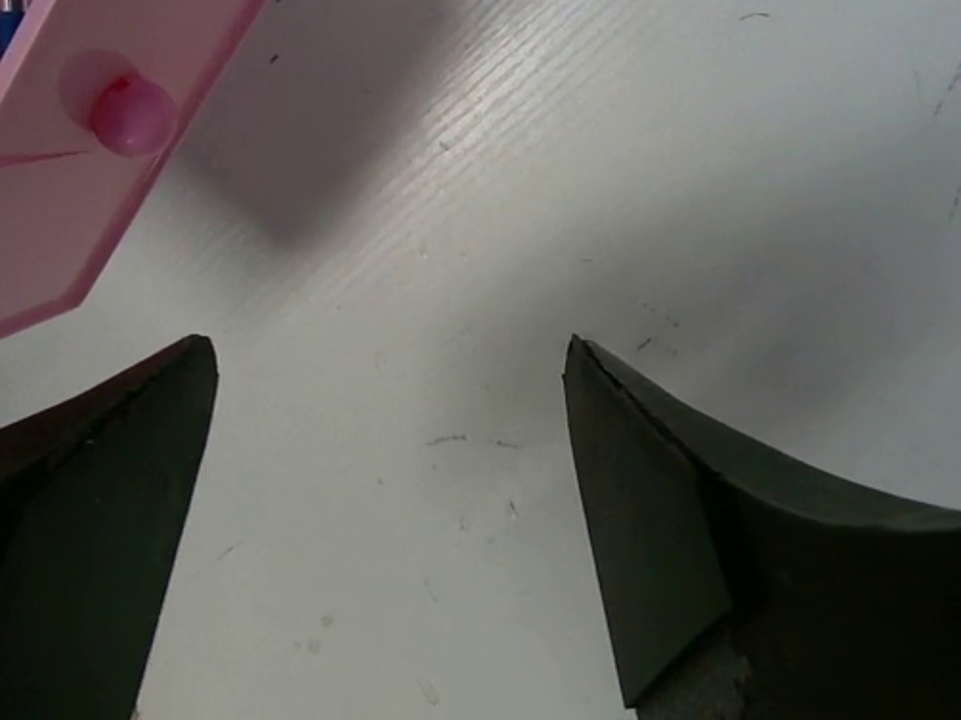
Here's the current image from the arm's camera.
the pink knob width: 1.8 cm
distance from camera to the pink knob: 17.0 cm
